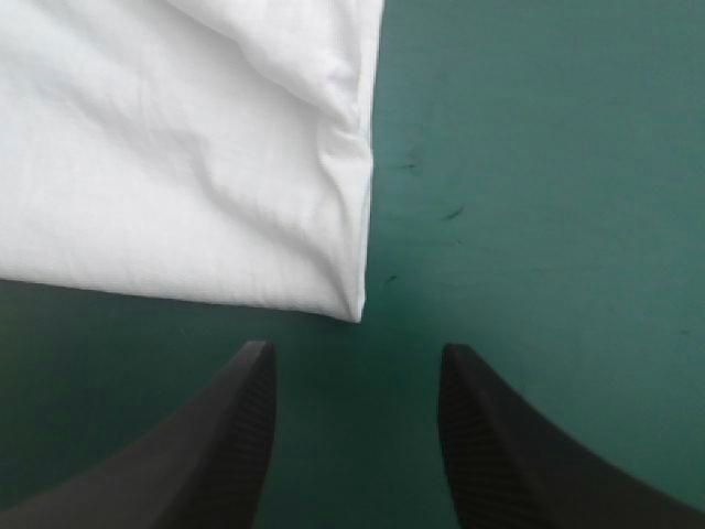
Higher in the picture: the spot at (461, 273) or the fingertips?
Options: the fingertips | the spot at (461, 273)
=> the spot at (461, 273)
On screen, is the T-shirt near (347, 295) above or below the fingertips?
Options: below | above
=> above
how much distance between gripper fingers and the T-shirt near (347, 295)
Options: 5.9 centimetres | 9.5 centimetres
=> 5.9 centimetres
